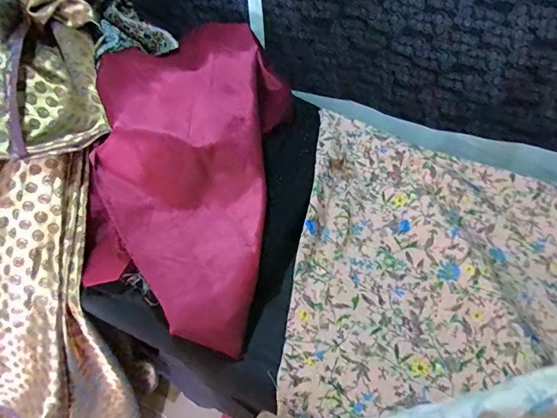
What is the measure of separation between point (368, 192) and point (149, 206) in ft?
1.15

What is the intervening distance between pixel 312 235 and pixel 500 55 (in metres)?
0.48

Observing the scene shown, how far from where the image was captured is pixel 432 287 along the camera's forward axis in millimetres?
524

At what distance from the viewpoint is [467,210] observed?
1.990 feet

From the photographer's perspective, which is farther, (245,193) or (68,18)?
(68,18)

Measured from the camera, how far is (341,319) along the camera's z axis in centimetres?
50.5

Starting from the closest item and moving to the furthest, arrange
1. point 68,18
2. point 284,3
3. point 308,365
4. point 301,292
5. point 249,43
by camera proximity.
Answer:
point 308,365 → point 301,292 → point 68,18 → point 249,43 → point 284,3

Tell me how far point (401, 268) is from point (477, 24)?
1.507 feet

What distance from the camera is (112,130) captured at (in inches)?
19.91

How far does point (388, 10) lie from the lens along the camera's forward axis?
0.74 meters

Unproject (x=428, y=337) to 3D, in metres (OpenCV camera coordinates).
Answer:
(0.185, 0.158, 0.480)

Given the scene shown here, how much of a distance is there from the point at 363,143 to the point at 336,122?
0.06 m

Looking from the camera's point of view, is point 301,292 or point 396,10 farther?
point 396,10

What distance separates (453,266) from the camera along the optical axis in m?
0.53

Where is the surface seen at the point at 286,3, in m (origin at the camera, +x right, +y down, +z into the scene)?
(0.016, -0.426, 0.809)

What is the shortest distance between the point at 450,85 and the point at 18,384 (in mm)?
917

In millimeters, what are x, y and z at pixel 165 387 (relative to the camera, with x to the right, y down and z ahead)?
(-363, 575, 1257)

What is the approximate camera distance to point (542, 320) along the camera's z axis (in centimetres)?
49.4

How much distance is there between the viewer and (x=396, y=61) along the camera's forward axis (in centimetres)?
79.4

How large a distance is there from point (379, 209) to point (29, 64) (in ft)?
1.85

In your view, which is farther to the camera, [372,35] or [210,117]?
[372,35]

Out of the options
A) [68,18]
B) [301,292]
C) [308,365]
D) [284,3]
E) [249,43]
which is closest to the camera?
[308,365]

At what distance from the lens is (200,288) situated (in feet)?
1.57
